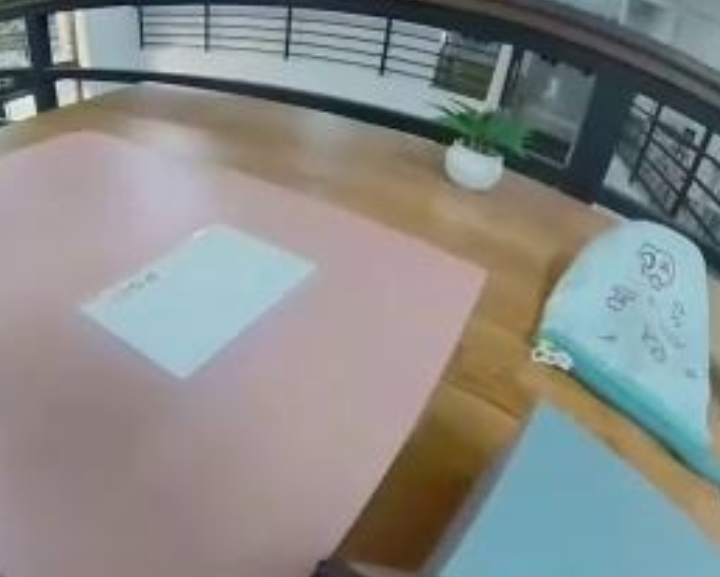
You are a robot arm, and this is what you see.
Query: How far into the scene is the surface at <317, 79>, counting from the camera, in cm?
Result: Roughly 654.3 cm.
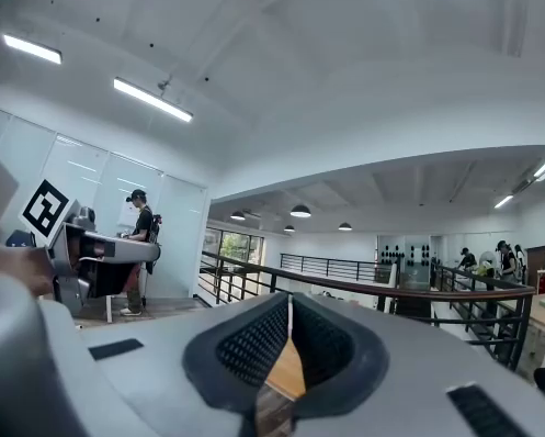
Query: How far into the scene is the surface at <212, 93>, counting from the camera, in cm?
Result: Roughly 243.1 cm.
